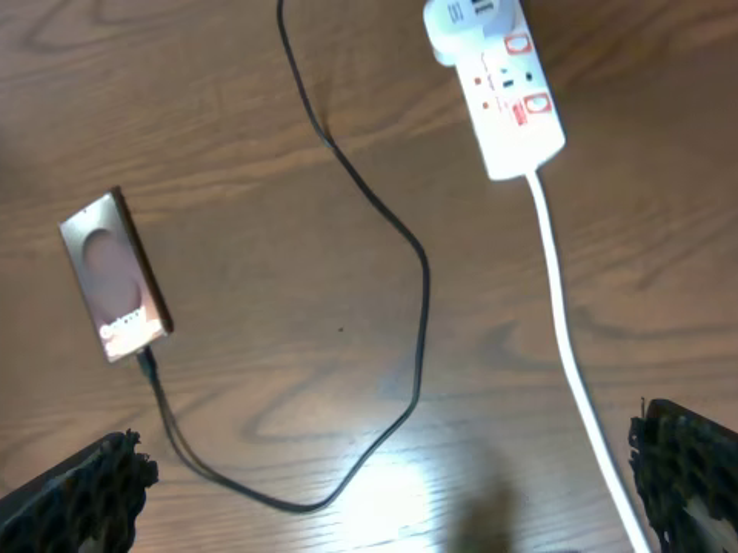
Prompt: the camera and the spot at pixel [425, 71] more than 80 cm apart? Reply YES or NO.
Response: NO

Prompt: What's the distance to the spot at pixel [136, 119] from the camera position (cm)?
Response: I'd say 51.6 cm.

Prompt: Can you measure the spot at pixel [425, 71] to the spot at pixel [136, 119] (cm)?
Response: That's roughly 30.2 cm.

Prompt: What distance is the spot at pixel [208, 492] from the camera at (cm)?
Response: 47.0 cm or so.

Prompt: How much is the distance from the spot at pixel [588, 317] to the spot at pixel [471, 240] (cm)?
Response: Around 11.2 cm.

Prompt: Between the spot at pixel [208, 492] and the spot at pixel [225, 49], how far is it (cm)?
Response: The distance is about 43.2 cm.

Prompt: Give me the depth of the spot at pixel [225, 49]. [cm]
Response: Maybe 49.6 cm.

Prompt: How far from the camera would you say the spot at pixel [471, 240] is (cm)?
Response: Its depth is about 42.6 cm.

